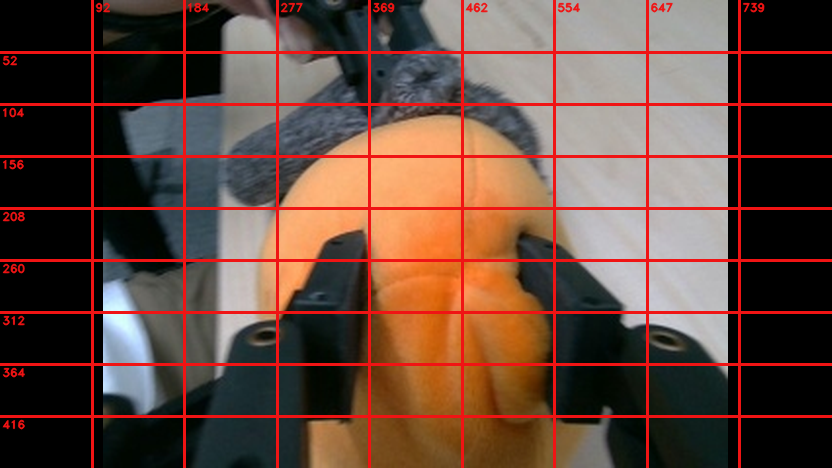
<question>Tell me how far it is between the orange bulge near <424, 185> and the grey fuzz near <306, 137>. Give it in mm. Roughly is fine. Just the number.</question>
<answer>96</answer>
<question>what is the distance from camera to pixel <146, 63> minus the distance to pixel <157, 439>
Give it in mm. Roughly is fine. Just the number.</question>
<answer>264</answer>
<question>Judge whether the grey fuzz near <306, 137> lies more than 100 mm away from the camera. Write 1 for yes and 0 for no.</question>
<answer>1</answer>
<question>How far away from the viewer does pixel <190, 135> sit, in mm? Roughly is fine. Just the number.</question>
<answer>1414</answer>
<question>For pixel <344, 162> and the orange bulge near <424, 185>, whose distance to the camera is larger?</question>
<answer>pixel <344, 162></answer>
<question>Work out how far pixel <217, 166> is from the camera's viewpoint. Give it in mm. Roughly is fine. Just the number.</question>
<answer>1313</answer>
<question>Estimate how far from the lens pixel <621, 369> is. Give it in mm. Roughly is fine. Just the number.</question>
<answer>68</answer>
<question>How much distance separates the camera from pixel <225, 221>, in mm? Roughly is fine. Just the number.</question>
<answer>266</answer>
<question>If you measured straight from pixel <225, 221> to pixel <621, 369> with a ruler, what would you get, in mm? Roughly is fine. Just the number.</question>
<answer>253</answer>
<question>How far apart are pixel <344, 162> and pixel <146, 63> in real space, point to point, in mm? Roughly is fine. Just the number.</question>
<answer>291</answer>
